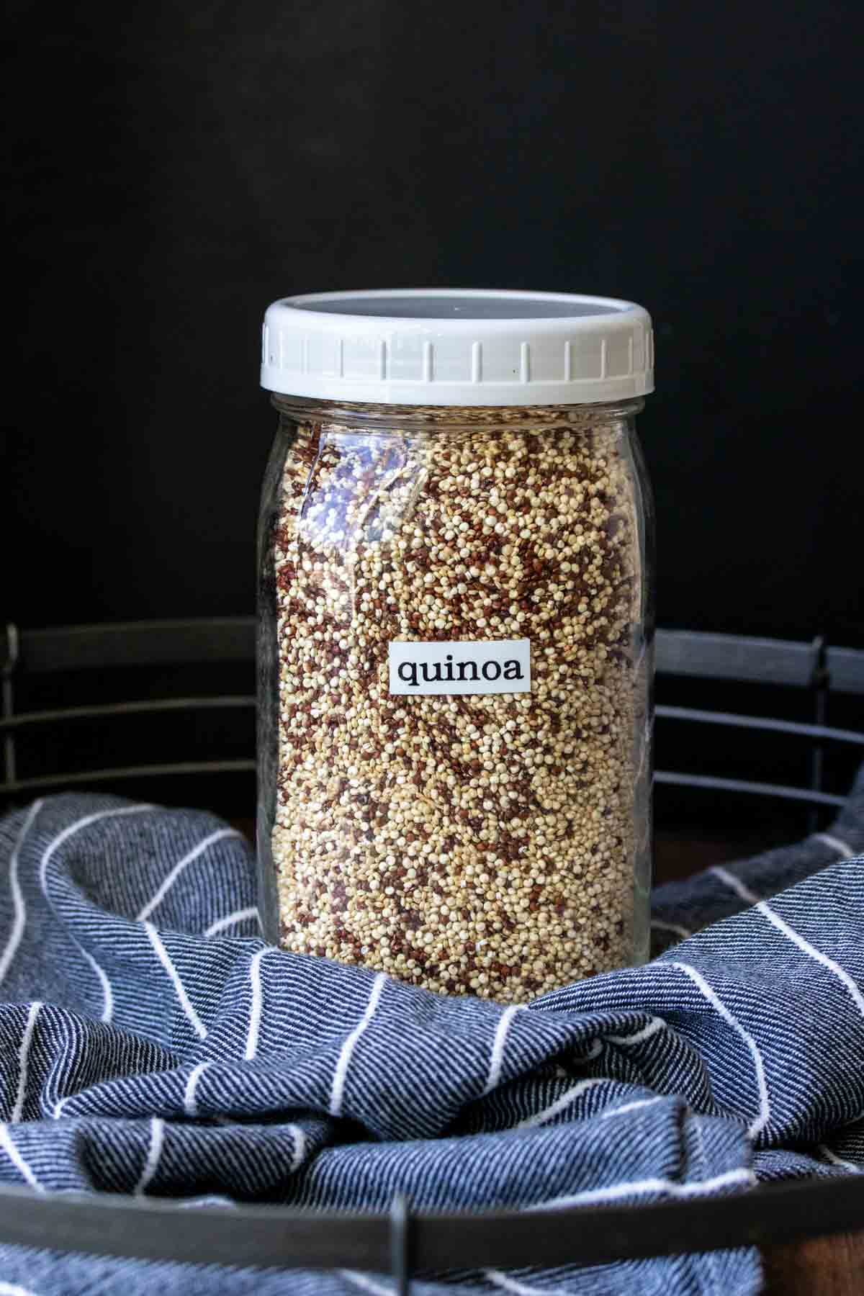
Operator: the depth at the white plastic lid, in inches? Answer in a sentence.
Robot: In this image, the depth of the white plastic lid is roughly 22.8 in.
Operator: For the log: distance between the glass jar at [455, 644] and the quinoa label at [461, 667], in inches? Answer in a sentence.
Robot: The estimated distance from the quinoa label at [461, 667] to the glass jar at [455, 644] is 0.2 in.
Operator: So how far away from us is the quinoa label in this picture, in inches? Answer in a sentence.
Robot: The distance between the lens and the quinoa label is 23.2 in.
